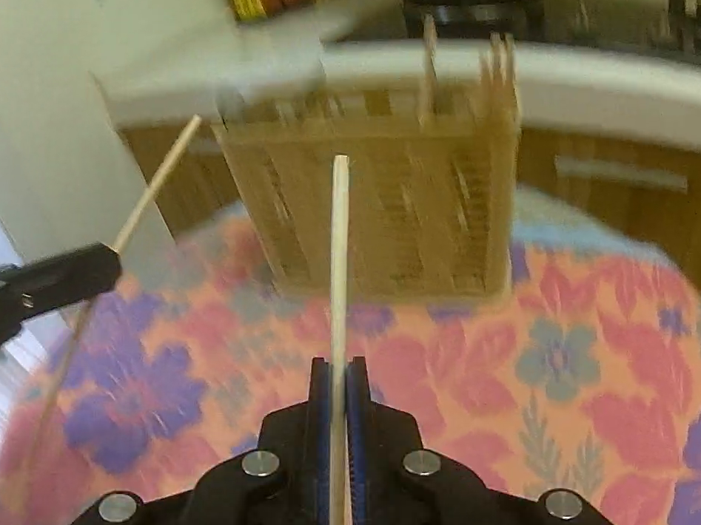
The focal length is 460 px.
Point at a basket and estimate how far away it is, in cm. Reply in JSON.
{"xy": [434, 152], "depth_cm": 24.1}
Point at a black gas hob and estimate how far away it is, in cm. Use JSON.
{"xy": [696, 32], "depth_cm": 41.8}
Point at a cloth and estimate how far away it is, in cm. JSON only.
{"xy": [606, 383], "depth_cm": 24.9}
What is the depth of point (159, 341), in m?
0.351
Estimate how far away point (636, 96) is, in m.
0.319
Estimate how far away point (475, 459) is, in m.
0.235
